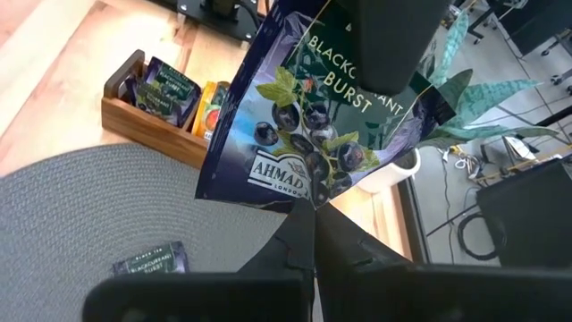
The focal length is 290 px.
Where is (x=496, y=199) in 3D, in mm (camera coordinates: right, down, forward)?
(1516, 258, 2039)

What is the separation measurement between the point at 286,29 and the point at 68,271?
0.280 m

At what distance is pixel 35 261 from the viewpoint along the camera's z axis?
241 mm

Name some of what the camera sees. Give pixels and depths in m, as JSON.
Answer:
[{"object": "tray", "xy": [147, 121], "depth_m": 0.303}, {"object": "mat sachet", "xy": [153, 259], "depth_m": 0.275}]

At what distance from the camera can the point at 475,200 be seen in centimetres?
217.8

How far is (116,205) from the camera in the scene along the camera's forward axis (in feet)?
0.952

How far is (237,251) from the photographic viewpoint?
12.77 inches

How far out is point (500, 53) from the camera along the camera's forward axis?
4.509 metres

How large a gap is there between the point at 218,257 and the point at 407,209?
0.326 m

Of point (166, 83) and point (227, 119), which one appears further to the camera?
point (166, 83)

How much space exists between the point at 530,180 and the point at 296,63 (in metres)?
2.395

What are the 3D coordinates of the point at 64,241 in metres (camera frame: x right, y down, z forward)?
(-0.196, 0.071, 0.257)

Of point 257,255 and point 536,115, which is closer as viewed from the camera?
point 257,255

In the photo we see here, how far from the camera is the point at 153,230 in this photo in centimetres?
29.5

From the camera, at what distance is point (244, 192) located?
4.19 inches

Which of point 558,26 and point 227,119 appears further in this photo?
point 558,26

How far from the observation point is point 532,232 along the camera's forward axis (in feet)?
6.040

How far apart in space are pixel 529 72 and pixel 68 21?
601.5 cm
